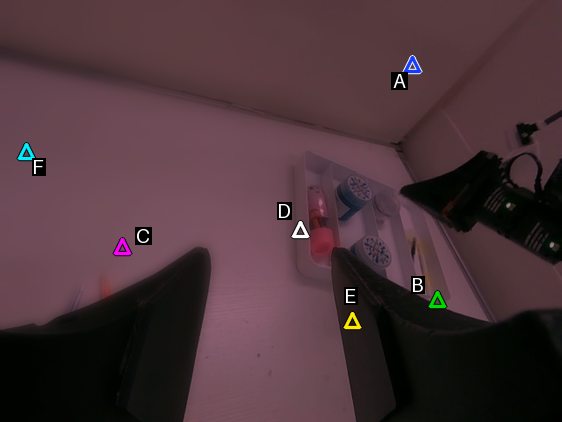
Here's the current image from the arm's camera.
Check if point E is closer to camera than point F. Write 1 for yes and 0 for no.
1
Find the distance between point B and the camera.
Maybe 68.9 centimeters.
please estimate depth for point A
Looks like 80.2 centimeters.
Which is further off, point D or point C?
Point D, by depth.
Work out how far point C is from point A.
Estimated: 73.9 centimeters.
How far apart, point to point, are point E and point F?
About 51.9 centimeters apart.
